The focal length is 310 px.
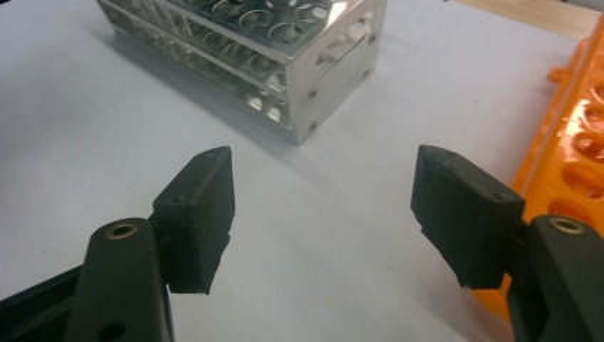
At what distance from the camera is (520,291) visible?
69 millimetres

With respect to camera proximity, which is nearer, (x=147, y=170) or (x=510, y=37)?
(x=147, y=170)

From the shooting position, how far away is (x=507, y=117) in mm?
225

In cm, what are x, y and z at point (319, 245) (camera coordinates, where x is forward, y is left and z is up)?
(18.0, -1.1, -4.4)

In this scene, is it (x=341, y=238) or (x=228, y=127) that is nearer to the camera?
(x=341, y=238)

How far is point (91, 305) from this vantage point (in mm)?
51

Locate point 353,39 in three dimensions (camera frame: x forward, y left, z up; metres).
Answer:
(0.206, -0.035, 0.088)

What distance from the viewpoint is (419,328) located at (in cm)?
15.4

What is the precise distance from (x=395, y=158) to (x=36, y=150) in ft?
0.865

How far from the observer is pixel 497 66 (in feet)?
0.839

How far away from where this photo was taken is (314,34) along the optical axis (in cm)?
16.8

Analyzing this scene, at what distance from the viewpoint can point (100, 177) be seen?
0.702 ft

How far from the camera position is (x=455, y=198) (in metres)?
0.082

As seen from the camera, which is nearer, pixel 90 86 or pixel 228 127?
pixel 228 127

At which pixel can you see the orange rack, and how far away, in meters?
(577,143), 0.152 meters

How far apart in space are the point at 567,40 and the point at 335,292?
29.7 cm

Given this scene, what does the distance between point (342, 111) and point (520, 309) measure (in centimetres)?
18.7

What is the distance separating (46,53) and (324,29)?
29.1cm
